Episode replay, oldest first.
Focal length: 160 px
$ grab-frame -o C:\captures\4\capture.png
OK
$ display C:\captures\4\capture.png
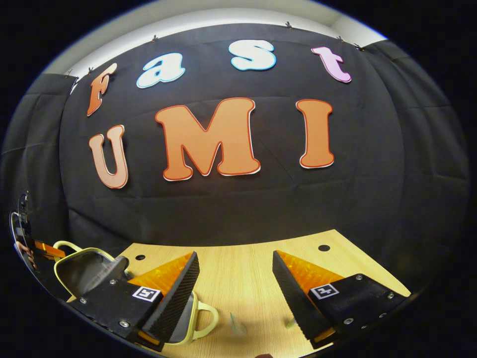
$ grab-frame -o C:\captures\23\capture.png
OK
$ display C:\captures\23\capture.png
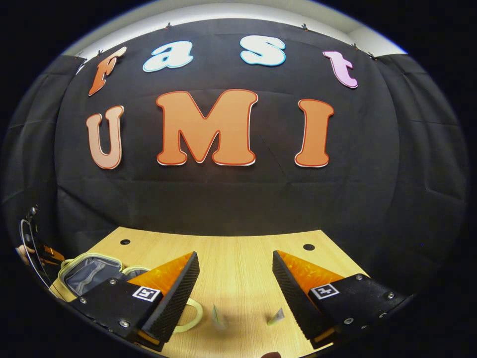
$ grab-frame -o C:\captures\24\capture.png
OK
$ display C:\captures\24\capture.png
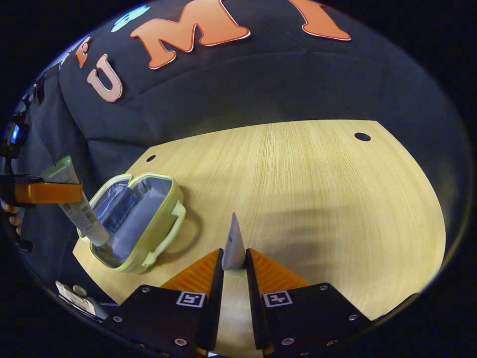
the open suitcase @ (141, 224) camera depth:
34.7 centimetres
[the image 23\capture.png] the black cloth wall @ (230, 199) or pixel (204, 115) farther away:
the black cloth wall @ (230, 199)
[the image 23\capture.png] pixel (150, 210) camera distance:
59.6 centimetres
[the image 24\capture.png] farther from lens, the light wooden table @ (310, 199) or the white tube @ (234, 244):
the light wooden table
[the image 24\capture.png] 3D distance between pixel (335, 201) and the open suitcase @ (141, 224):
46.2 centimetres
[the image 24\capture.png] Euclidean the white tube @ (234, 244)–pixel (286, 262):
15.3 centimetres
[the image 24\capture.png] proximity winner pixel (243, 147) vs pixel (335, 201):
pixel (335, 201)
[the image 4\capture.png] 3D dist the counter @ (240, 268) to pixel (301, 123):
64.3 centimetres
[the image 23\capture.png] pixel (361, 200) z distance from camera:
66.5 centimetres
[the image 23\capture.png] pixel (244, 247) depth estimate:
60.4 centimetres
